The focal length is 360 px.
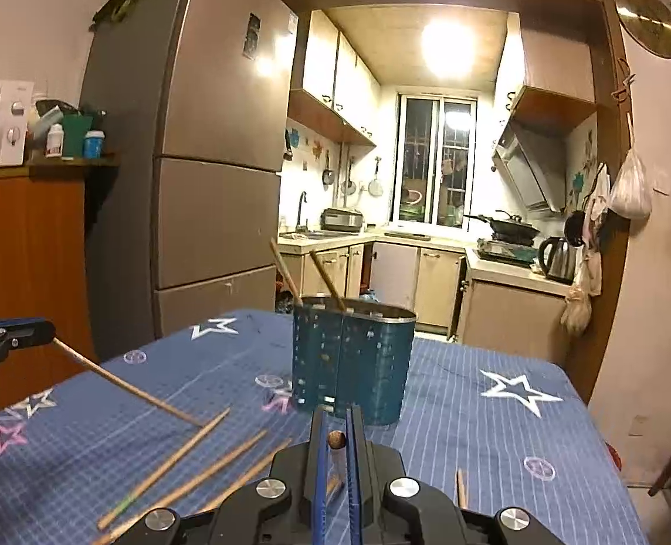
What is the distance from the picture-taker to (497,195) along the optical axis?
307.8cm

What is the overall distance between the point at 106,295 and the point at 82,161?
16.92 inches

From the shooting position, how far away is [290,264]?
5.830 feet

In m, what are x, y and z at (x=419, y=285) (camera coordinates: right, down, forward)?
(0.697, 0.102, 2.976)

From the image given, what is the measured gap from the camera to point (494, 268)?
1.58 meters

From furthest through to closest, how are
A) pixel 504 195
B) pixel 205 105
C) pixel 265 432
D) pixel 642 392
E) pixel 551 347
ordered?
pixel 504 195, pixel 551 347, pixel 642 392, pixel 205 105, pixel 265 432

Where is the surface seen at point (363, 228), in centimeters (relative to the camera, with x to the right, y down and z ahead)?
(25.8, -41.0, 336.4)

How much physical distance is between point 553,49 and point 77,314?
83.17 inches

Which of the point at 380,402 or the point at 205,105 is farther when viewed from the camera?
the point at 205,105

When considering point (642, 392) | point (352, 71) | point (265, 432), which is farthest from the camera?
point (352, 71)

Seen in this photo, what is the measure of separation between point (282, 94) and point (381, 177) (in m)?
2.31

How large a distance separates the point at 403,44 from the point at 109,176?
2316 millimetres

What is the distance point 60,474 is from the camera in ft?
0.79

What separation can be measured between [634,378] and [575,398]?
3.156 ft

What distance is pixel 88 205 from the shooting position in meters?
0.99

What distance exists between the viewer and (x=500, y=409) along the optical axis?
0.46 m

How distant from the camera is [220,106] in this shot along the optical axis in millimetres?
945

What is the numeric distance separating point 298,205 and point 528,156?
5.503 feet

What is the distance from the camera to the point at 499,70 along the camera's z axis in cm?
227.4

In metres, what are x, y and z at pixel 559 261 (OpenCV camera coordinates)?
(1.038, -0.083, 1.454)

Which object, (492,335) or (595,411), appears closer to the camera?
(595,411)

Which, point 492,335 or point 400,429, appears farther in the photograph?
point 492,335

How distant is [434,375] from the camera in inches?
21.97
